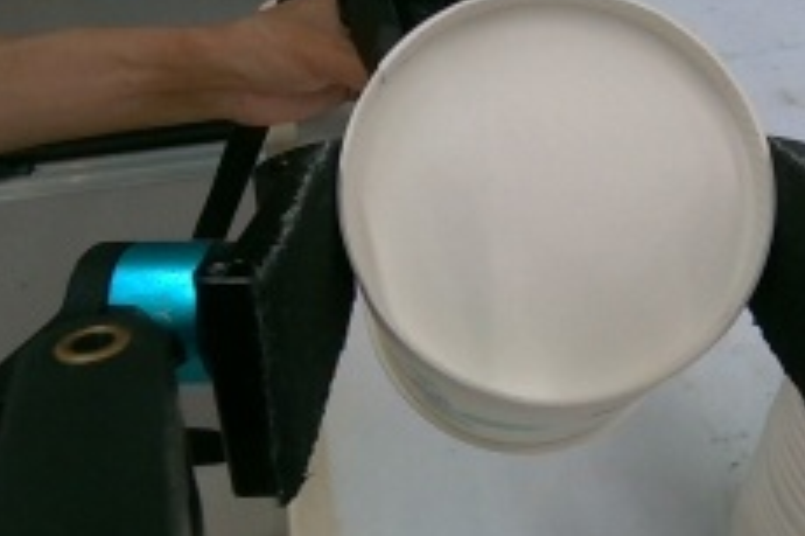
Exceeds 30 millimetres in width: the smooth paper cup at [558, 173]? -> yep
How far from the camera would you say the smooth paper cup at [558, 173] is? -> It's roughly 9.8 centimetres from the lens.
